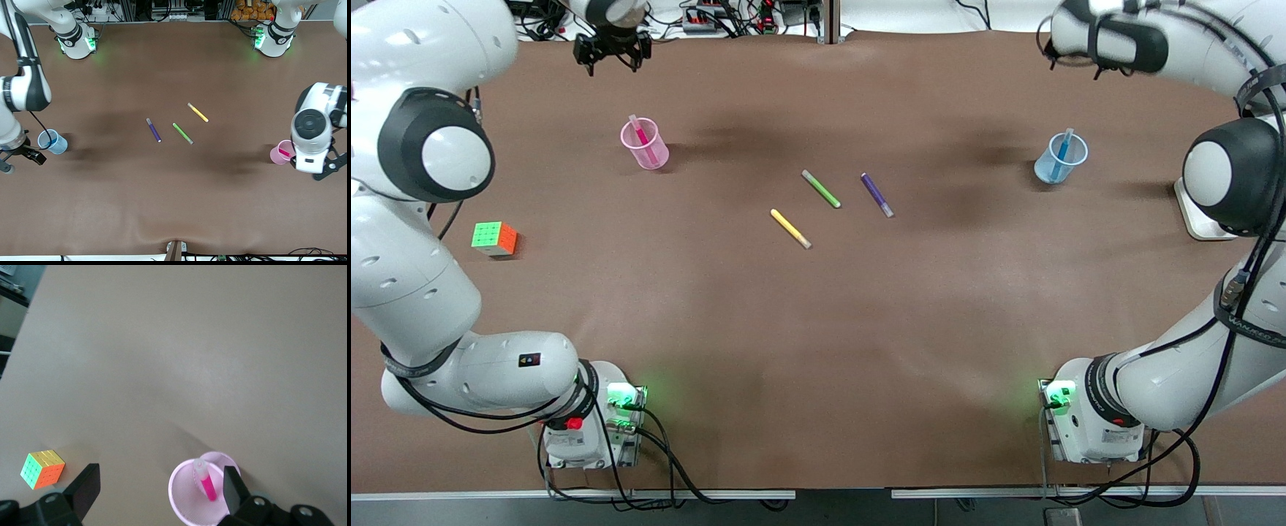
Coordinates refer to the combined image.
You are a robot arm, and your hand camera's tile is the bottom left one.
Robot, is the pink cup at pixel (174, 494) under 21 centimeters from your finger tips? Yep.
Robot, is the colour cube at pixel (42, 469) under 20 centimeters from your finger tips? Nope.
